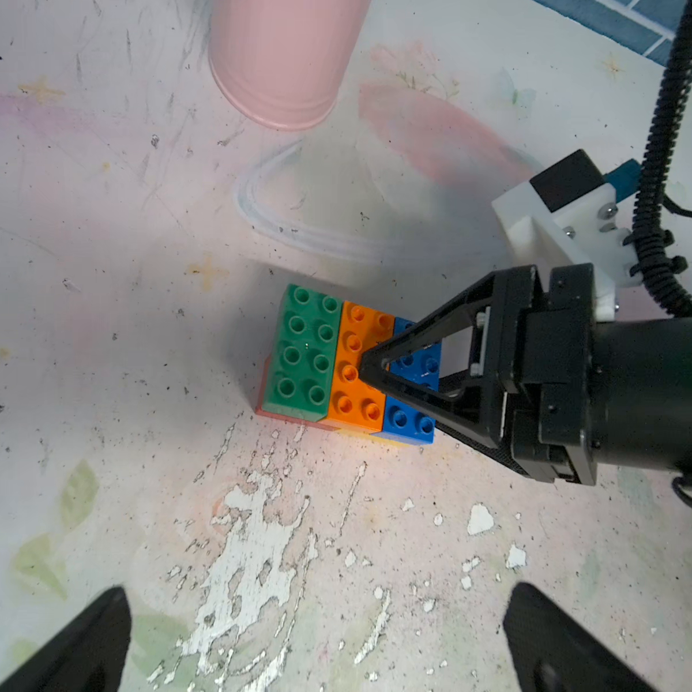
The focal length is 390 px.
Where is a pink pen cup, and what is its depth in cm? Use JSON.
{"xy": [279, 44], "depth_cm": 22.0}
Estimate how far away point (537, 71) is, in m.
0.37
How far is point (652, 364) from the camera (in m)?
0.14
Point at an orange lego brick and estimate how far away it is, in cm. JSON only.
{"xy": [356, 409], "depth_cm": 18.9}
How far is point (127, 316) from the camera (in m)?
0.22
